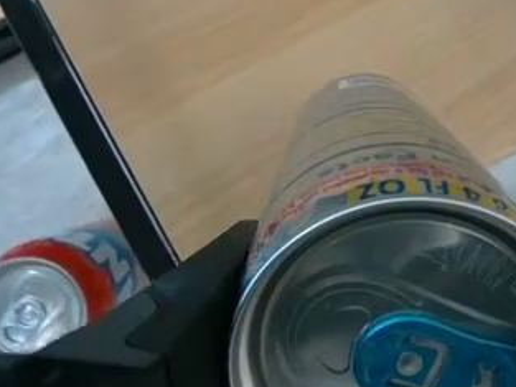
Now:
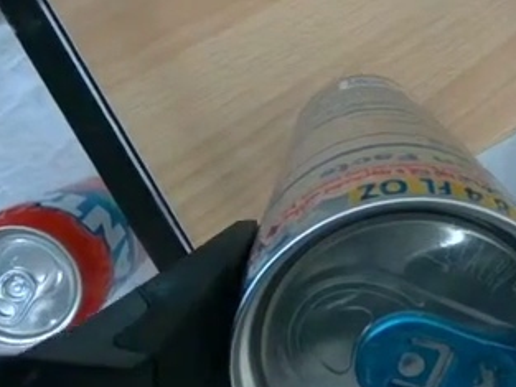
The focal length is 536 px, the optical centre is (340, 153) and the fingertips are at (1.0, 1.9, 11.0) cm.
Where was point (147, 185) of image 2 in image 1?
[150, 218]
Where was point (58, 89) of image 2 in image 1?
[76, 130]
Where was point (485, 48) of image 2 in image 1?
[452, 96]
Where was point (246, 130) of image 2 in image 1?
[242, 167]
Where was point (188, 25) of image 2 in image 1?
[193, 76]
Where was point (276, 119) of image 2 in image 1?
[269, 156]
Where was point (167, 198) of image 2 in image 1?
[166, 230]
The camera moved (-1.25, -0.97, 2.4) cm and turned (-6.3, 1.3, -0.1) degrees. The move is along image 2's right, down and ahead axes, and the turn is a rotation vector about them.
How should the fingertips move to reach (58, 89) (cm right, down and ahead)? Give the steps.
In image 1: (76, 130)
Lens distortion: small
With the camera's turn undone = (76, 130) rotated by (6.3, -1.3, 0.1) degrees = (58, 69)
Disparity in y = 69 - 89 = -20 px
Pixels from centre = 69 - 153 = -84 px
Depth = (focal length * move down - pixels from centre * move ahead) / disparity = (536 * (-0.97) - (-84) * 2.4) / (-20) = (-519.92 - (-201.6)) / (-20) = -318.32 / (-20) = 15.9 cm
Right of the camera = (x - centre x) * depth / focal length = (58 - 340) * 15.9 / 536 = -8.4 cm
Down from the camera = (y - centre y) * depth / focal length = (89 - 153) * 15.9 / 536 = -1.9 cm
Offset = (right, down, depth) - fingertips = (-8.4, -1.9, 15.9) - (1.0, 1.9, 11.0) = (-9.4, -3.8, 4.9) cm
Between the fingers? no
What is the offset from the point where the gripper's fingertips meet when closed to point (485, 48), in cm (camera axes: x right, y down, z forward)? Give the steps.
In image 1: (452, 96)
Lens distortion: small
With the camera's turn undone = (452, 96) rotated by (6.3, -1.3, 0.1) degrees = (441, 36)
Disparity in x = 441 - 485 = -44 px
Pixels from centre = 441 - 340 = 101 px
Depth = (focal length * move right - pixels from centre * move ahead) / disparity = (536 * (-1.25) - 101 * 2.4) / (-44) = (-670 - 242.4) / (-44) = -912.4 / (-44) = 20.7 cm
Right of the camera = (x - centre x) * depth / focal length = (485 - 340) * 20.7 / 536 = 5.6 cm
Down from the camera = (y - centre y) * depth / focal length = (48 - 153) * 20.7 / 536 = -4.1 cm
Offset = (right, down, depth) - fingertips = (5.6, -4.1, 20.7) - (1.0, 1.9, 11.0) = (4.6, -6.0, 9.7) cm
Between the fingers? no
